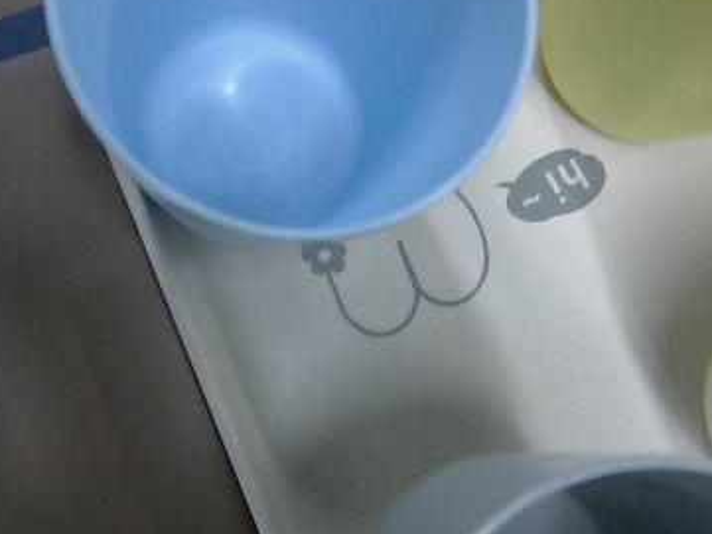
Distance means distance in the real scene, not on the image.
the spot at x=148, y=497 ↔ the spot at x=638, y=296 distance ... 134mm.
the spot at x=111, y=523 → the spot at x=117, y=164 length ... 84mm.
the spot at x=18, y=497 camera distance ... 205mm.
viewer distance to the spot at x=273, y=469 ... 216mm.
